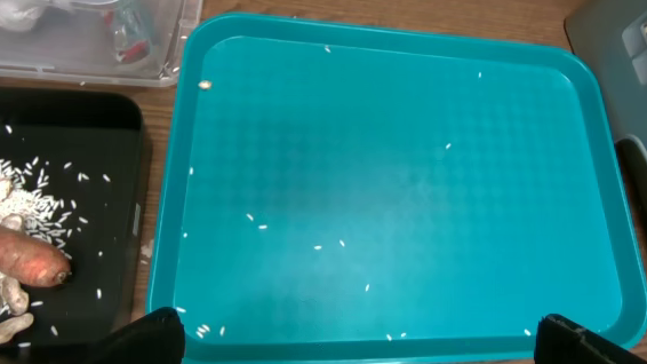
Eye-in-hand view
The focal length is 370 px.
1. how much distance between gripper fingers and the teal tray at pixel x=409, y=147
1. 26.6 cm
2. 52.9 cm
1.
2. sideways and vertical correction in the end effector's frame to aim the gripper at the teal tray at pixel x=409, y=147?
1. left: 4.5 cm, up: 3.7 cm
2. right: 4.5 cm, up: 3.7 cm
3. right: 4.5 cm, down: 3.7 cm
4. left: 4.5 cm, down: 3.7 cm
3.
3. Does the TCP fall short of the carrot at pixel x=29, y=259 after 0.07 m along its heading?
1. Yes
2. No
1.
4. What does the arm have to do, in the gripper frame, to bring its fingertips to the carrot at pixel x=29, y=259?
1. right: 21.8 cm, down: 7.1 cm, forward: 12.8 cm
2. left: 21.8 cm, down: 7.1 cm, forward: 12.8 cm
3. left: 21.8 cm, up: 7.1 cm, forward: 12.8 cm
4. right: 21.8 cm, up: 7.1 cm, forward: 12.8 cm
2.
